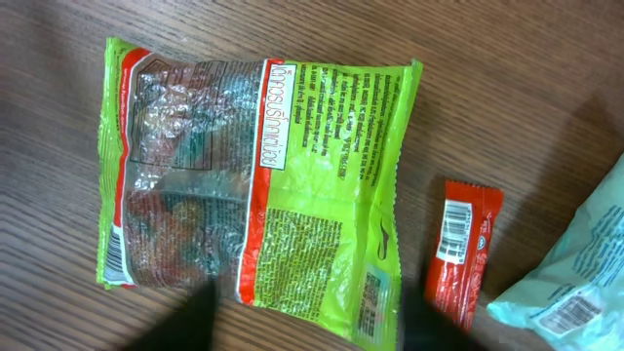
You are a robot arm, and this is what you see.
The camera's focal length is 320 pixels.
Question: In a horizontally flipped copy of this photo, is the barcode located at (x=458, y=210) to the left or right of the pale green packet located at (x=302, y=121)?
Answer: left

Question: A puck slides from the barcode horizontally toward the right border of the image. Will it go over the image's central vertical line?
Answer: no

